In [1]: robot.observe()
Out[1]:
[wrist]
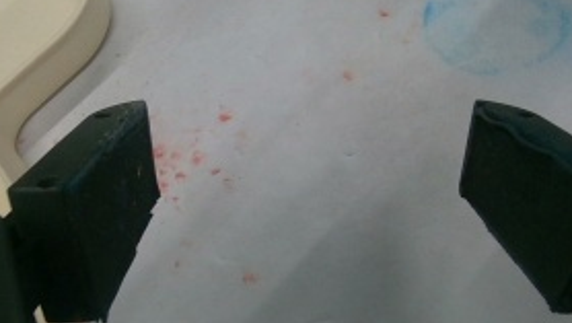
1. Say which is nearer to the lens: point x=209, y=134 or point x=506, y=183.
point x=506, y=183
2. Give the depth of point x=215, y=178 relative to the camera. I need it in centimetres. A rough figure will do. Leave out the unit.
15
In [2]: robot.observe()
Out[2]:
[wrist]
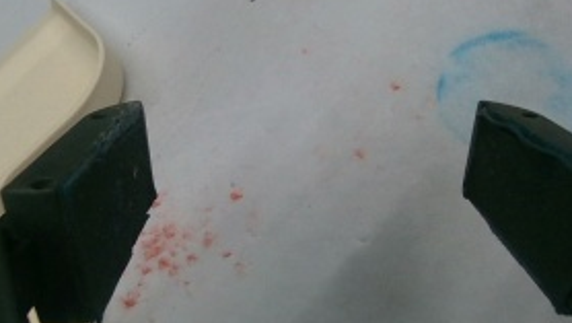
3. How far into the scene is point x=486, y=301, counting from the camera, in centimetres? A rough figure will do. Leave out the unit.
12
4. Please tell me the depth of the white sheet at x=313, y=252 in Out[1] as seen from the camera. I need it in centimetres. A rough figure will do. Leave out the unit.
13
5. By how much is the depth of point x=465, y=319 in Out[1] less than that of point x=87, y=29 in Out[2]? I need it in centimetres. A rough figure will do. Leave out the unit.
8
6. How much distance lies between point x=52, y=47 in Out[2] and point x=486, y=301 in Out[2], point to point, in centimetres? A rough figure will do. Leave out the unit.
23
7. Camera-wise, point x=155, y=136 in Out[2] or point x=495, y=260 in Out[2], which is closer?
point x=495, y=260 in Out[2]
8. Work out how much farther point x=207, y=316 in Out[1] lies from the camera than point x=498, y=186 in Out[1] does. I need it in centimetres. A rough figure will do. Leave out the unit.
5
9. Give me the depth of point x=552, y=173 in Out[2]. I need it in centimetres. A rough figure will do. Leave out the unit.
8
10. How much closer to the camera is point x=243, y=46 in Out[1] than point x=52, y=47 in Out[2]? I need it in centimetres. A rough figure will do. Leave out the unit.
6
